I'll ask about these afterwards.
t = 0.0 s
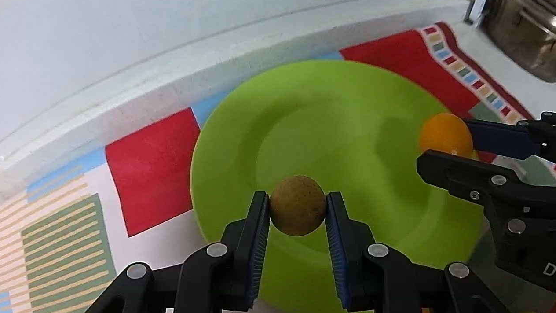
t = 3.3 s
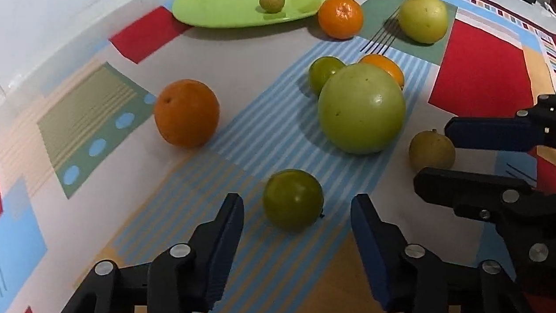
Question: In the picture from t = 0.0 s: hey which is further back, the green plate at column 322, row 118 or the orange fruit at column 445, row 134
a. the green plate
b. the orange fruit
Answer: a.

